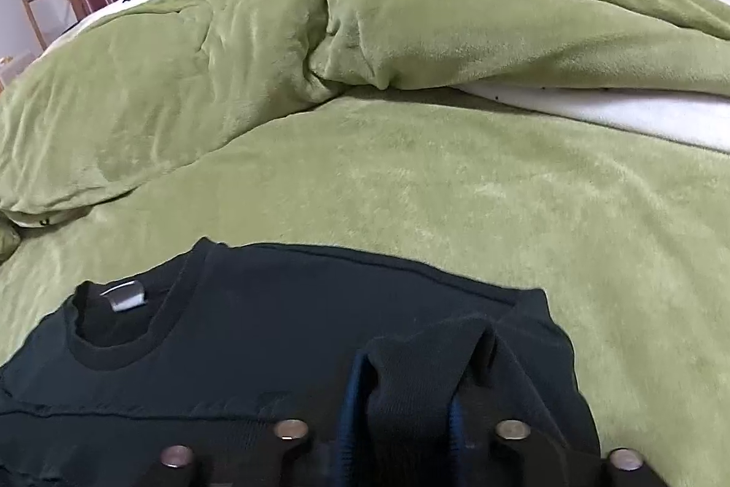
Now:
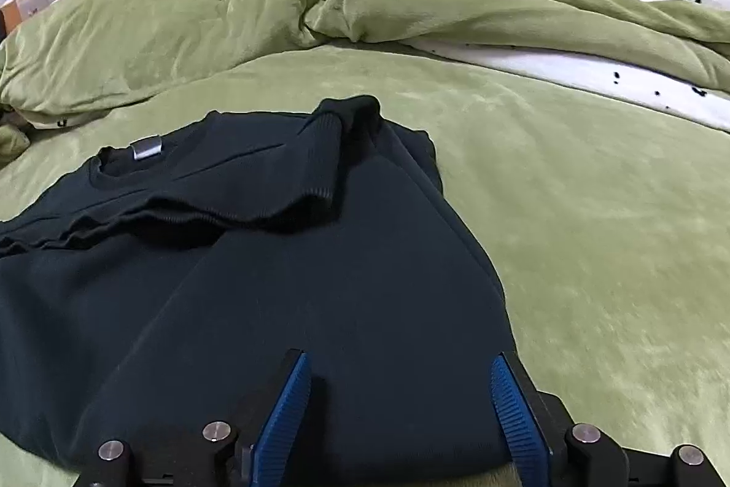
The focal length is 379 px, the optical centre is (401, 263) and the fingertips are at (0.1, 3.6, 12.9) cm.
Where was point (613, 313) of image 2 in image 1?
out of view
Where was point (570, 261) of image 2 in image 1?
out of view
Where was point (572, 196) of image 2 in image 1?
out of view
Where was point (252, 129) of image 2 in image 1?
[256, 282]
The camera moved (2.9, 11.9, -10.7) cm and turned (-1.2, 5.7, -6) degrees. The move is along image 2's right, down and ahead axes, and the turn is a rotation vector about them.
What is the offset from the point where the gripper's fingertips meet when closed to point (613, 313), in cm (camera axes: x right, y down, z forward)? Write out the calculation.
In image 1: out of view, so can't triangulate
Depth ≈ 18.8 cm
Right of the camera ≈ 11.9 cm
Down from the camera ≈ 2.8 cm
Offset = (right, down, depth) − fingertips = (11.9, 2.8, 18.8) − (0.1, 3.6, 12.9) = (11.8, -0.8, 5.9) cm
Between the fingers? no
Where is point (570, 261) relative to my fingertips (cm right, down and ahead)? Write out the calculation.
In image 1: out of view, so can't triangulate
Depth ≈ 21.3 cm
Right of the camera ≈ 10.2 cm
Down from the camera ≈ -0.1 cm
Offset = (right, down, depth) − fingertips = (10.2, -0.1, 21.3) − (0.1, 3.6, 12.9) = (10.1, -3.7, 8.4) cm
Between the fingers? no
